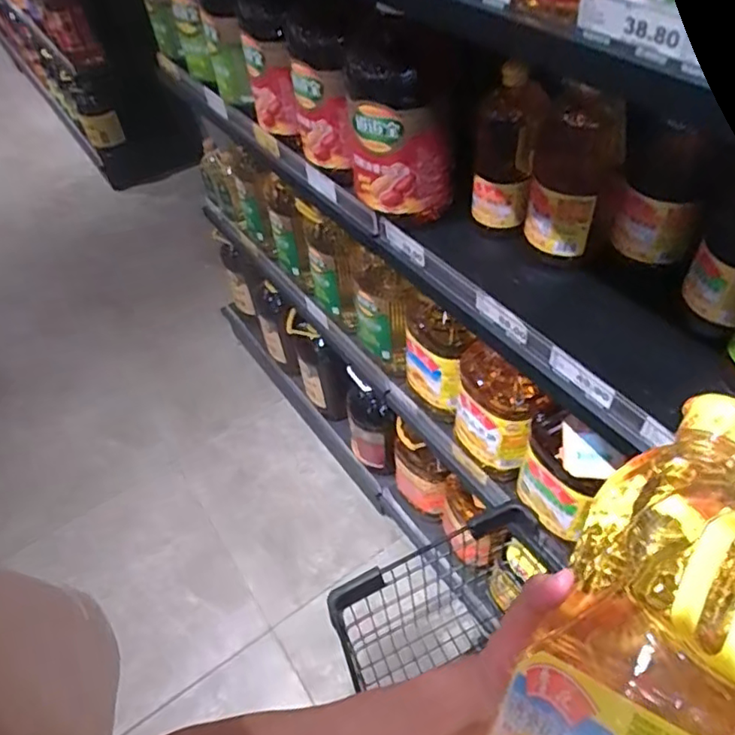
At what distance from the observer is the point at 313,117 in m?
0.897

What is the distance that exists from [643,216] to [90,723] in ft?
2.476

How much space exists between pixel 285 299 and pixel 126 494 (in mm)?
727

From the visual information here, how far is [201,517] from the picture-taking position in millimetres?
1574

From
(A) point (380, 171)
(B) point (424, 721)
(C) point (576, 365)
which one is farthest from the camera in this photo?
(A) point (380, 171)

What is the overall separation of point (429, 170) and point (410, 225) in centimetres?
10.3

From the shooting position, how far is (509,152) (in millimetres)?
799

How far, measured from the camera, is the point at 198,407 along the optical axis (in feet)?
5.904

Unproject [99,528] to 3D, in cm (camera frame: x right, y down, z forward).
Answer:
(-73.1, 44.0, 161.2)

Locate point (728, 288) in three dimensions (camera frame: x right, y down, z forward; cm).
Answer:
(40.3, -8.8, 65.9)

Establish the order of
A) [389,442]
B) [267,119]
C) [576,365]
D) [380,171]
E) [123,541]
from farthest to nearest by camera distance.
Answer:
[123,541], [389,442], [267,119], [380,171], [576,365]

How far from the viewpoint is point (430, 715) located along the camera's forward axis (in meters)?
0.379

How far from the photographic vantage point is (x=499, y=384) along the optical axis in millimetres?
924

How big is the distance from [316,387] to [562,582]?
121.4 centimetres

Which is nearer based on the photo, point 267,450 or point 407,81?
point 407,81

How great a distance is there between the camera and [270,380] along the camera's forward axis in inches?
71.21

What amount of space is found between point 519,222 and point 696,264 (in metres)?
0.242

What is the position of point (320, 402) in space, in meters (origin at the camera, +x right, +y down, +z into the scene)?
(-0.124, 0.092, 1.563)

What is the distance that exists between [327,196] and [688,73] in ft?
2.200

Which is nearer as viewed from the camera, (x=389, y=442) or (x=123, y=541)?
(x=389, y=442)

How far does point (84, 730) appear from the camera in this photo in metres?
0.276

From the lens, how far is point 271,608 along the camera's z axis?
1.476 metres

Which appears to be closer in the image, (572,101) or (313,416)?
(572,101)
